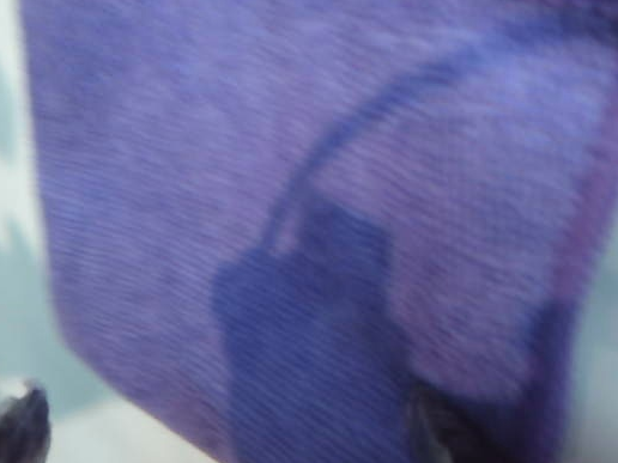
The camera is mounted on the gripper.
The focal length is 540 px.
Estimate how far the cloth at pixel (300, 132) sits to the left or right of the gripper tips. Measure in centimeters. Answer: 1.2 cm right, more or less.
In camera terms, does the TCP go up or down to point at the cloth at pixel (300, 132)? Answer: Up in the wrist-cam view.
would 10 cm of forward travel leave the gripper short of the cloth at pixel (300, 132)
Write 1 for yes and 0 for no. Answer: 0
